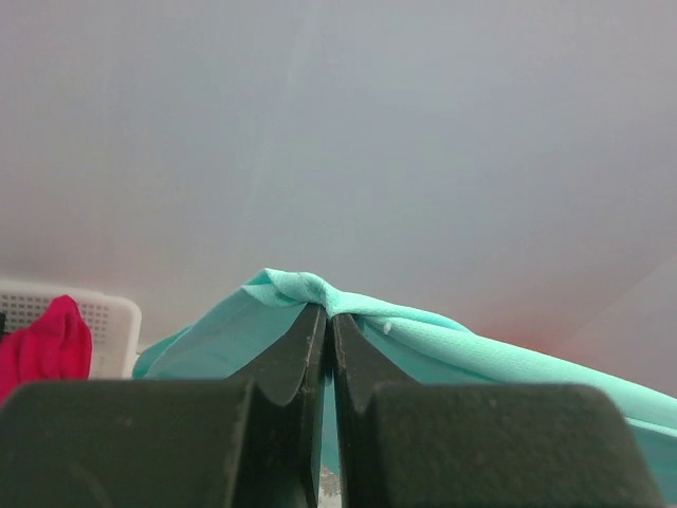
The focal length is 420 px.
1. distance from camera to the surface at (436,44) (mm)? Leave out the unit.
487
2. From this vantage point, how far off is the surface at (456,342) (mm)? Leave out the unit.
146
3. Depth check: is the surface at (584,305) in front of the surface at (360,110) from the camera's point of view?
no
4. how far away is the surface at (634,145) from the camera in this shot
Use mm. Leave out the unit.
639
